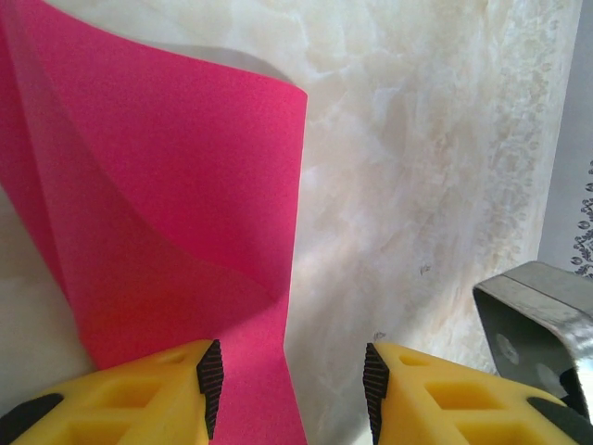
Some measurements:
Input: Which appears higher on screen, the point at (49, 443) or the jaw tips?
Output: The jaw tips.
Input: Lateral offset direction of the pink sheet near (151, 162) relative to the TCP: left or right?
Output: Left.
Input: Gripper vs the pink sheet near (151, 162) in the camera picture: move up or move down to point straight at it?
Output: Up.
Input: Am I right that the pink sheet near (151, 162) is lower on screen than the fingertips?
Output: No.
